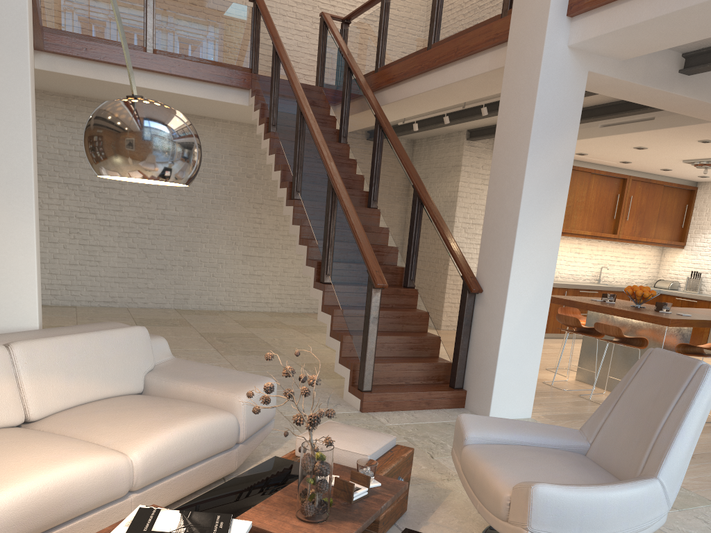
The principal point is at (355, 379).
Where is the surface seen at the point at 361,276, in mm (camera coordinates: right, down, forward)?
(48, -843, 4964)

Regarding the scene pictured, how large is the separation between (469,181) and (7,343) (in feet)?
25.4

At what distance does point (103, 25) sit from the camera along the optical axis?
6.92 metres

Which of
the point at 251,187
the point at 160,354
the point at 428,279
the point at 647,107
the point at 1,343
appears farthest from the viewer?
the point at 251,187

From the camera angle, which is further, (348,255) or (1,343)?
(348,255)

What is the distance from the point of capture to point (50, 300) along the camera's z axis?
868cm

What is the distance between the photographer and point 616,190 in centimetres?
1000

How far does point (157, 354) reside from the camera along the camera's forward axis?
12.4 feet

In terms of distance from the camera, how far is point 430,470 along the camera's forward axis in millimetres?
3809

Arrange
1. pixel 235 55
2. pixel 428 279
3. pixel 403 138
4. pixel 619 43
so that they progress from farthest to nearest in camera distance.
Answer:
pixel 403 138 > pixel 235 55 > pixel 428 279 > pixel 619 43

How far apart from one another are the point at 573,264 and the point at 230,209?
587 cm

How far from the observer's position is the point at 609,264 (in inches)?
428

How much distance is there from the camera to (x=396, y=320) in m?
5.67

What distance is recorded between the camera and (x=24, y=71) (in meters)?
3.13

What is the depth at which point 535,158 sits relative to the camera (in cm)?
455

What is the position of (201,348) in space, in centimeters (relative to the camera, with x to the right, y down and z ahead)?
(-172, -35, 678)

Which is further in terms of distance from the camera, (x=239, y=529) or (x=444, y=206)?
(x=444, y=206)

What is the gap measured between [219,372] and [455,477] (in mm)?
1573

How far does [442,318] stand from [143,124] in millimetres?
4145

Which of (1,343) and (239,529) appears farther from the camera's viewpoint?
(1,343)

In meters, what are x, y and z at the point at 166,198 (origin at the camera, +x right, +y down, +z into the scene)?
(-2.81, -2.68, 8.98)

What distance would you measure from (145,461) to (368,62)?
646cm

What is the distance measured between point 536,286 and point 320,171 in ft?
7.65
